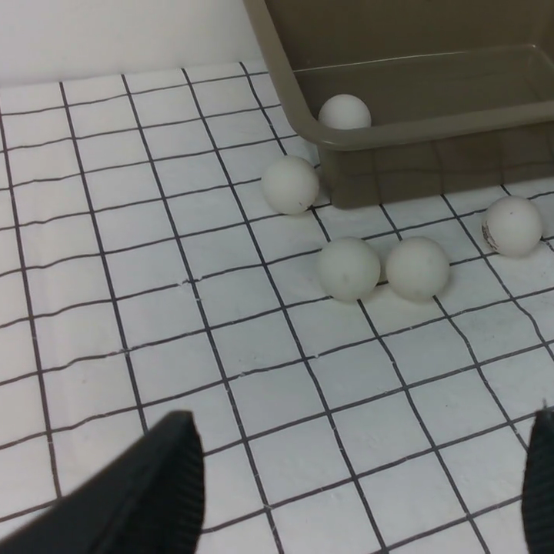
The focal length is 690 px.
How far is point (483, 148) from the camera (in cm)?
46.3
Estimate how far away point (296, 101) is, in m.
0.430
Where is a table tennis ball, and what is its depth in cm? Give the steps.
Position in the image: (513, 221)
Endpoints: (482, 226), (542, 226)
Size in the image = 542 - 482 = 60 px
Physical size ≈ 3.9 cm
Distance = focal length * physical size / size in the image = 690 * 3.9 / 60 = 44.9 cm
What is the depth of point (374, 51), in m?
0.608
